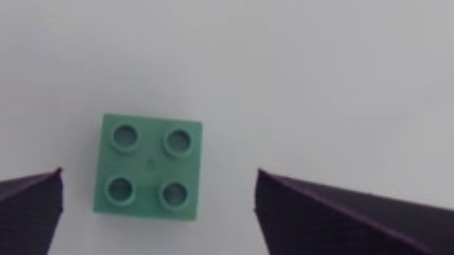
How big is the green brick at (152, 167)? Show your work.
Physical size ≈ 3.2 cm
Endpoints: (96, 163), (200, 171)
Size in pixels = √((200 − 96)² + (171 − 163)²) = 104 px
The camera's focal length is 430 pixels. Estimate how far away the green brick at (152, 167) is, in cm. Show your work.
Depth = focal length × physical size / size in pixels = 430 × 3.2 / 104 = 13.2 cm
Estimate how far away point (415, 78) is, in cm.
16.4
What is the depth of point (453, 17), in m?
0.18
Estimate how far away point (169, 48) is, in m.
0.16
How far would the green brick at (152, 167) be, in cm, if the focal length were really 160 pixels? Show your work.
Depth = focal length × physical size / size in pixels = 160 × 3.2 / 104 = 4.9 cm
